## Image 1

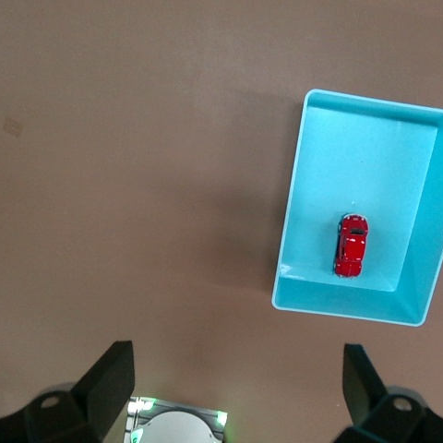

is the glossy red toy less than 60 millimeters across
Yep.
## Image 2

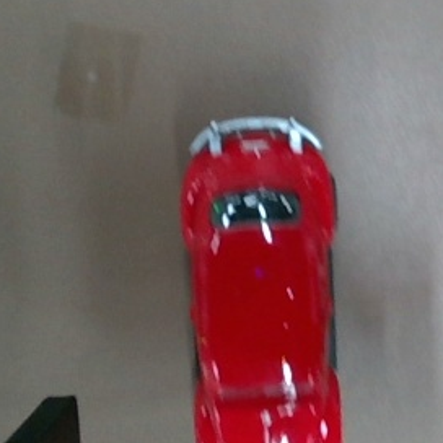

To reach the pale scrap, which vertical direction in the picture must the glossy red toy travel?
Up.
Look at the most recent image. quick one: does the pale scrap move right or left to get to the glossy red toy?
Right.
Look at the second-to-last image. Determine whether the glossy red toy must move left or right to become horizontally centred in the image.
Left.
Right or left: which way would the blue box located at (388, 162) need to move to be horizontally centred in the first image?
Left.
